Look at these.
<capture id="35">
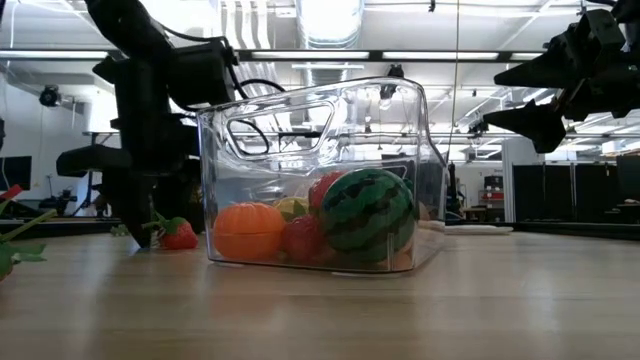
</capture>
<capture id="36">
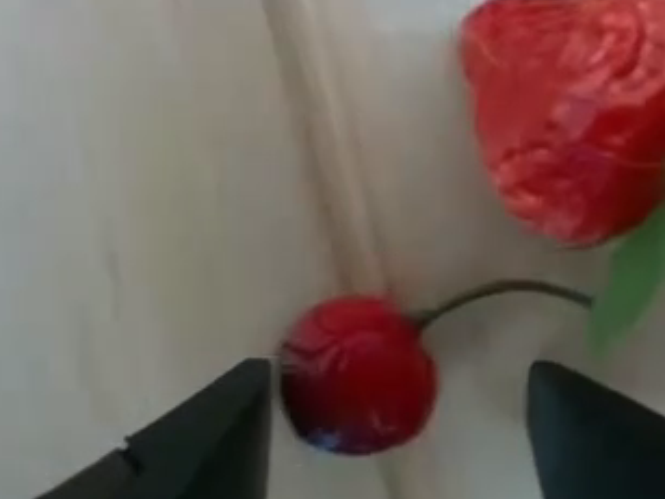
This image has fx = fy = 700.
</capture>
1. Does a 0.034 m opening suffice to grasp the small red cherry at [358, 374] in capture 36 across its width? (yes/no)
yes
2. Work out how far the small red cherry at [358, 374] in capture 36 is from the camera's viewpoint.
It's about 0.092 m away.
